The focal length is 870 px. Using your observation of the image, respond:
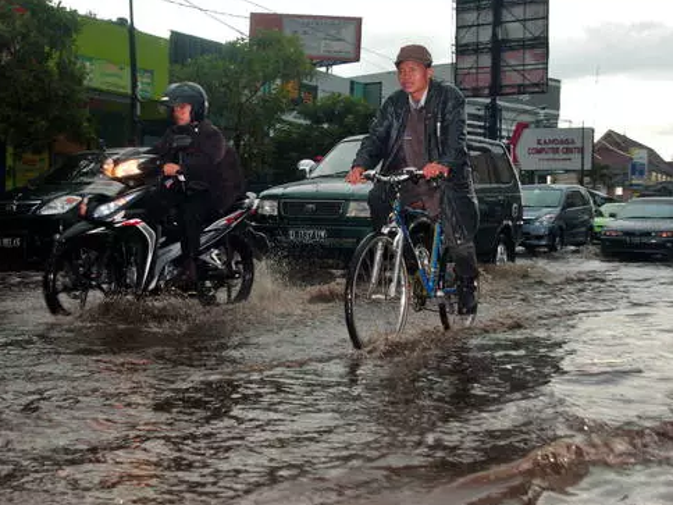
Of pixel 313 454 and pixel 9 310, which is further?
pixel 9 310

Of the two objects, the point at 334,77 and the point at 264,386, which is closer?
the point at 264,386

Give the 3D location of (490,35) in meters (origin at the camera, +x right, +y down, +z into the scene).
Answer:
(7.40, -10.46, 42.05)

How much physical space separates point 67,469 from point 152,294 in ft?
12.4

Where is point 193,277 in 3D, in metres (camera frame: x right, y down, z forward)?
(-1.10, 0.19, 6.65)

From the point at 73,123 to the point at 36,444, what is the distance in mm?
16756

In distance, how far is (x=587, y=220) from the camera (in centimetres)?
2177

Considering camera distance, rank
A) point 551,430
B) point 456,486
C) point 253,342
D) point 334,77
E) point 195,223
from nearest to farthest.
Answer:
point 456,486 → point 551,430 → point 253,342 → point 195,223 → point 334,77

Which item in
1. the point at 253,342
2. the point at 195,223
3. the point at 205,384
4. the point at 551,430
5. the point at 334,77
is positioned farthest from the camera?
the point at 334,77

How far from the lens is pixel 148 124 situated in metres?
27.7

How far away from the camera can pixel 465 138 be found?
18.5 feet

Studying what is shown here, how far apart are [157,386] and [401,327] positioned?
1.95 m

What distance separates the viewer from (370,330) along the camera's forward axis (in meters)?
5.34

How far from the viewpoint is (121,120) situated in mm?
27894

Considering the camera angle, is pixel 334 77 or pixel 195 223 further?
pixel 334 77

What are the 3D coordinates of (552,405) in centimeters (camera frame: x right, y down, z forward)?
(97, 69, 392)

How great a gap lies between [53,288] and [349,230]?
3.81 metres

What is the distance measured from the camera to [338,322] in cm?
665

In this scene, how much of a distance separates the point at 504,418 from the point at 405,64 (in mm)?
2780

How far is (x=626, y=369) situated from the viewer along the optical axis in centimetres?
489

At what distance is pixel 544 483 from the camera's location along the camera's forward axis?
9.31ft

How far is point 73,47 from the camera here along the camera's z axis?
19620 millimetres

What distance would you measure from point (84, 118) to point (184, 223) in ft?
44.2
